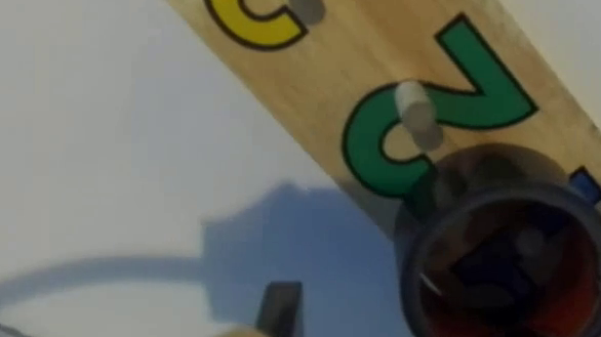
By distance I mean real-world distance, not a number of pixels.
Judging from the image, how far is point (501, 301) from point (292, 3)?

Somewhere around 8.1 cm.

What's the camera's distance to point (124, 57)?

The camera is 18.0 cm from point (124, 57).

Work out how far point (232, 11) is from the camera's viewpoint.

Around 16.4 cm.

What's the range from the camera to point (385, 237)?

Roughly 18.9 cm from the viewpoint.

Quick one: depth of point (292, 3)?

Estimated at 16.2 cm.

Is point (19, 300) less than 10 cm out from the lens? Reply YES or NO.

NO

